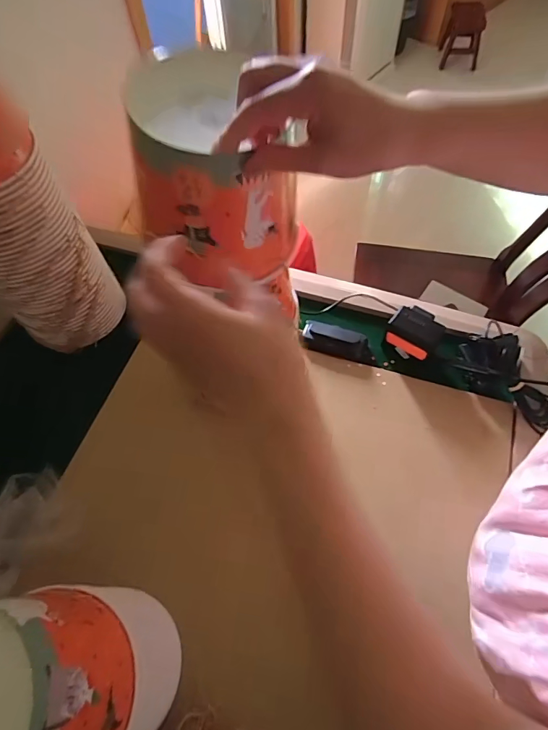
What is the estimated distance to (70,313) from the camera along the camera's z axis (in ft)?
2.114

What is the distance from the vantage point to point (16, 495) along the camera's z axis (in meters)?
0.555

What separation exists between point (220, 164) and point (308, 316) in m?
0.422

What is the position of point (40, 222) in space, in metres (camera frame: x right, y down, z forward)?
(-0.292, -0.177, 0.516)

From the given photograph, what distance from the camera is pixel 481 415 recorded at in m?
0.619

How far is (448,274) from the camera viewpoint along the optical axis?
1251 millimetres

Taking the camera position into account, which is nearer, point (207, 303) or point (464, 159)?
point (207, 303)

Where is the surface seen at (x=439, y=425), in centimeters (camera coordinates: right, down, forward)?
(25.2, 9.2, 63.0)

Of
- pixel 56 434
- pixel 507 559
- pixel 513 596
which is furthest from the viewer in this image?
pixel 56 434

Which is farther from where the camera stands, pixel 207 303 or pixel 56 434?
pixel 56 434

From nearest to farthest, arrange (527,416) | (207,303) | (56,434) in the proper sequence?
(207,303) < (527,416) < (56,434)

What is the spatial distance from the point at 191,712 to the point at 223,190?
1.736 feet

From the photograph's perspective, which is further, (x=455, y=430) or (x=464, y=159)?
(x=455, y=430)

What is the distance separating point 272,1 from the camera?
6.026 ft

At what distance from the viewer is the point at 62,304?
0.621 m

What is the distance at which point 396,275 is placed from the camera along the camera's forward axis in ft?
4.170

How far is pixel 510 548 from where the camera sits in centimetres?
34.5

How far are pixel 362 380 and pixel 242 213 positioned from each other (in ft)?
1.295

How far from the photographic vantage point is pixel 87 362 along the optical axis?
862mm

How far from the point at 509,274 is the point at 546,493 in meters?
1.012

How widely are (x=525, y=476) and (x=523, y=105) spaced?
0.298m

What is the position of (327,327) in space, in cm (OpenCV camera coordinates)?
(8.9, -6.3, 68.2)

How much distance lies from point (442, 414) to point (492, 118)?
437 millimetres
